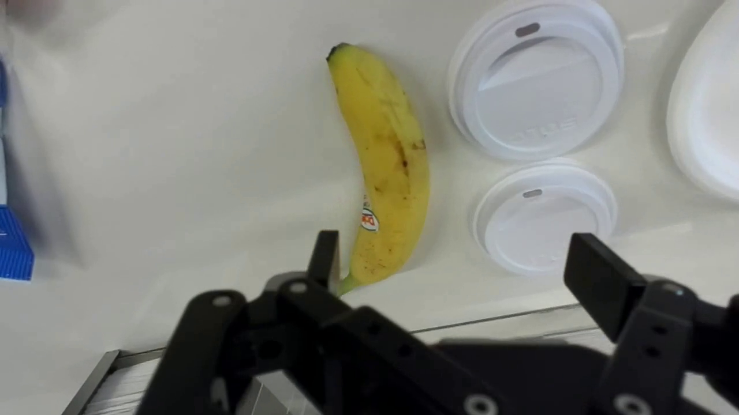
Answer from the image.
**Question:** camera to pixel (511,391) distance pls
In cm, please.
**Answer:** 8.1 centimeters.

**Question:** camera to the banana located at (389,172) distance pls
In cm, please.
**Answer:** 24.2 centimeters.

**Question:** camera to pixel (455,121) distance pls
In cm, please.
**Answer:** 24.4 centimeters.

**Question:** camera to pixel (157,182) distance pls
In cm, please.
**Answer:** 29.7 centimeters.

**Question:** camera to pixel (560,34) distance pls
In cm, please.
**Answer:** 20.3 centimeters.

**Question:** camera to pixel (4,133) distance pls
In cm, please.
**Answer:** 28.6 centimeters.

